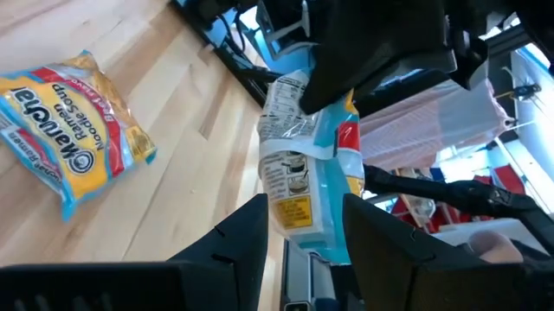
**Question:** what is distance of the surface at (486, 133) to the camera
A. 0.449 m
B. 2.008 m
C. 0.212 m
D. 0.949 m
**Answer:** B

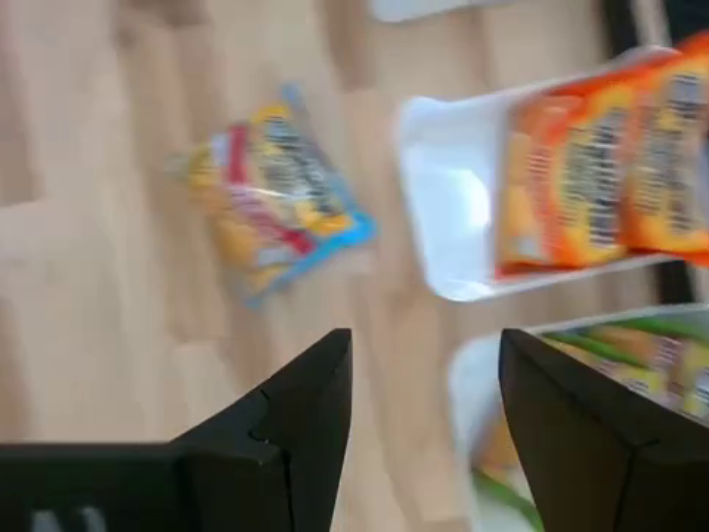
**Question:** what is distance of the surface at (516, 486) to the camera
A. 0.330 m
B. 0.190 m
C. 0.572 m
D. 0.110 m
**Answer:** A

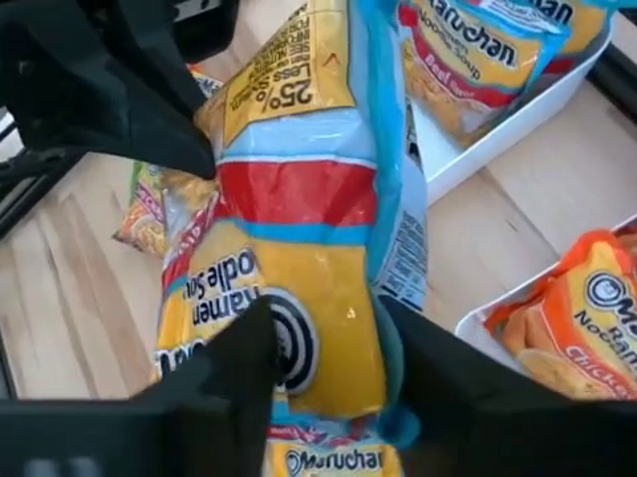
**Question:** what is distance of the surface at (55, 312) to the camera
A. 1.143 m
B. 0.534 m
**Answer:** B

